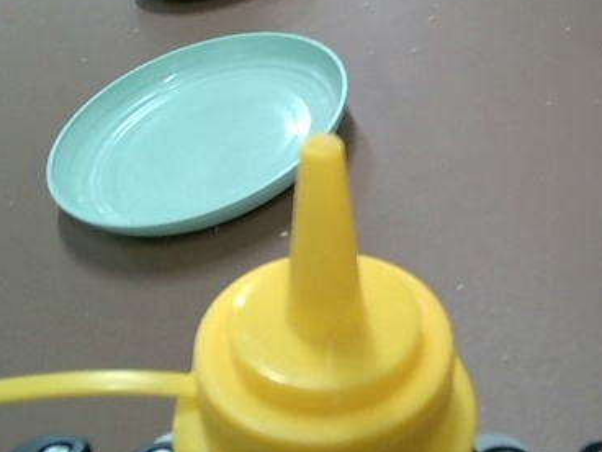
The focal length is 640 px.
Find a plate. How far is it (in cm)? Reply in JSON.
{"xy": [187, 143], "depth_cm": 42.3}
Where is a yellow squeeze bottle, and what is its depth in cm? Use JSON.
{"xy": [326, 429], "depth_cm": 8.7}
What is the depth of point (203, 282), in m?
0.34
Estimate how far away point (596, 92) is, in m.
0.40
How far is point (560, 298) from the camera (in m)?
0.29
